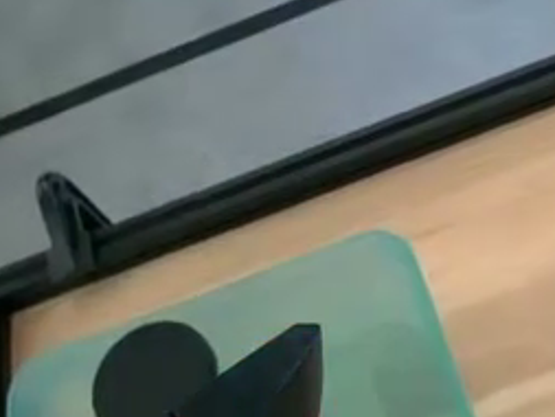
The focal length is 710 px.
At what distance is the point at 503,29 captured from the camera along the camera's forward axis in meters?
1.59

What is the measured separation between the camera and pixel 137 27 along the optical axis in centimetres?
201.1

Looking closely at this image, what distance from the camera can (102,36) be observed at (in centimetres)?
203.2

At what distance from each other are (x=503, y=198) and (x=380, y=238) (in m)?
0.10

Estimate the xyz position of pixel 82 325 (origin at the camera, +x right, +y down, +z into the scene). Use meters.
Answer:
(-0.107, 0.066, 0.413)

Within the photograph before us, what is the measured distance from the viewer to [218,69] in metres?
1.81

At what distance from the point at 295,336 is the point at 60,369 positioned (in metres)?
0.25

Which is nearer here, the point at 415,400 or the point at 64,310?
the point at 415,400

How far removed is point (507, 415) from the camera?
0.31 m

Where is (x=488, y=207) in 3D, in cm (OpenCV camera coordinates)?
(11.4, -0.1, 37.3)

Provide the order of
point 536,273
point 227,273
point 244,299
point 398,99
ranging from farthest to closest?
point 398,99 > point 227,273 > point 536,273 > point 244,299

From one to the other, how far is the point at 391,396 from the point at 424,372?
0.02 meters

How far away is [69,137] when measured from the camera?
1.83 meters

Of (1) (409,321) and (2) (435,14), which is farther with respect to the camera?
(2) (435,14)

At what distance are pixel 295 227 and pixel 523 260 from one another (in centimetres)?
12.9

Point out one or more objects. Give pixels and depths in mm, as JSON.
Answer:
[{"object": "black round cap", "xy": [156, 376], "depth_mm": 263}]

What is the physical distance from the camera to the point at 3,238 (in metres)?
1.71

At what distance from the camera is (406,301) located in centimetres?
30.8
